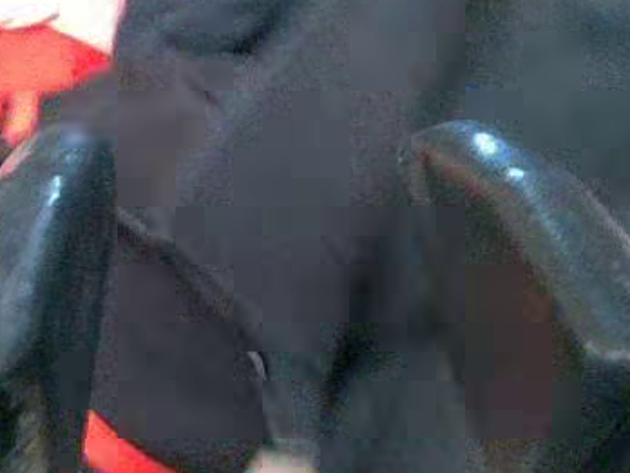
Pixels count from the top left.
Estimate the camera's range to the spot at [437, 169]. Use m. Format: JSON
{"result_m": 0.093}
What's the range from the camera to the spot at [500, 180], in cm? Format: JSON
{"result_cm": 7.9}
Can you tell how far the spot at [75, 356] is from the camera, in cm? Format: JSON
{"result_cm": 7.0}
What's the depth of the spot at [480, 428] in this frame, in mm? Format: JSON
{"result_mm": 86}
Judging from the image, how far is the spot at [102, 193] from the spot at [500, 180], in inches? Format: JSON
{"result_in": 1.8}
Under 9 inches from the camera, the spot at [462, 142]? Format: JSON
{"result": true}
